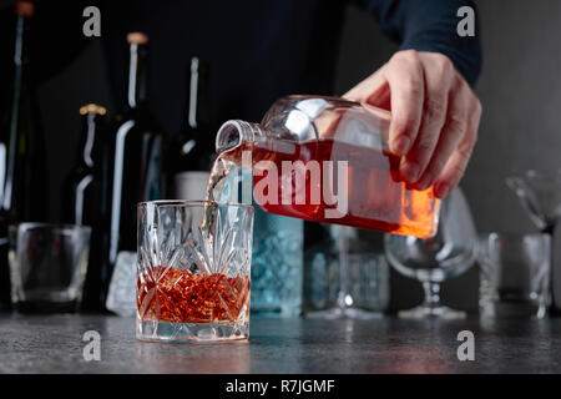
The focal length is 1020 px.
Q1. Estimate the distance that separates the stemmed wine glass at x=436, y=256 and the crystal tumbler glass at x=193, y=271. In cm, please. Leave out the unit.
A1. 46.1

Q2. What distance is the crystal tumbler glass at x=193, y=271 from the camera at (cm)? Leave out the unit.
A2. 69.6

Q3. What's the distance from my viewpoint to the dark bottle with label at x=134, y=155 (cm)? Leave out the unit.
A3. 100.8

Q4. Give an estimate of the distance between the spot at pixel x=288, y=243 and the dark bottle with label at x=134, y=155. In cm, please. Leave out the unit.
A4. 17.7

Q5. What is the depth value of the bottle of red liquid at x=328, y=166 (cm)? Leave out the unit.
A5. 79.3

